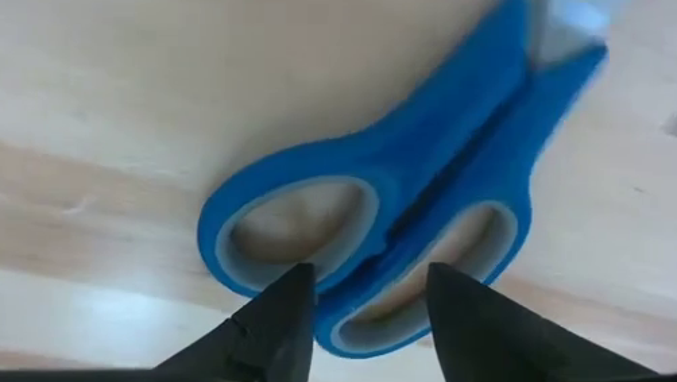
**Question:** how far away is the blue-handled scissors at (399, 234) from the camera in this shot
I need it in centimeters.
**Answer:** 10.9 cm

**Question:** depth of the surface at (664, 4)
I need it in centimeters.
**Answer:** 9.2 cm

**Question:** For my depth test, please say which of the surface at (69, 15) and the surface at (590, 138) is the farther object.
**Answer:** the surface at (590, 138)

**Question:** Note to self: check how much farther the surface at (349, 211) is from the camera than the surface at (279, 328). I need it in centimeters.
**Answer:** 3.8 cm

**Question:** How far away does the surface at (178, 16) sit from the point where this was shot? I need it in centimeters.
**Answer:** 8.3 cm

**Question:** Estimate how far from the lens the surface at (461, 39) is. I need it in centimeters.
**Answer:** 9.2 cm

